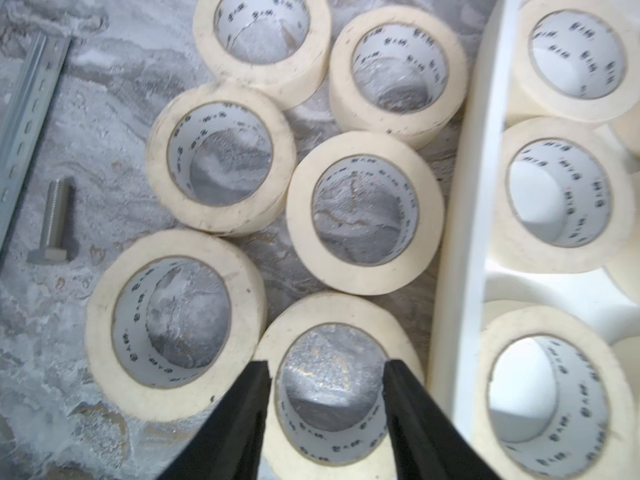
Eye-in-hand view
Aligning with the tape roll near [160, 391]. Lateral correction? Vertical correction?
Shift 106 mm to the left and 78 mm down.

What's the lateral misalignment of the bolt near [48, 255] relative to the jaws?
For the bolt near [48, 255]: 208 mm to the left.

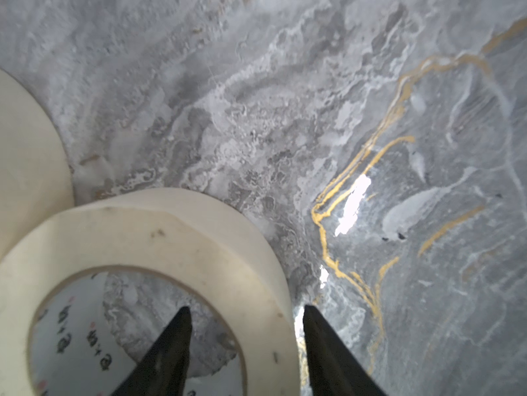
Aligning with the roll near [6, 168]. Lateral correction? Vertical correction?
Shift 90 mm to the left and 59 mm up.

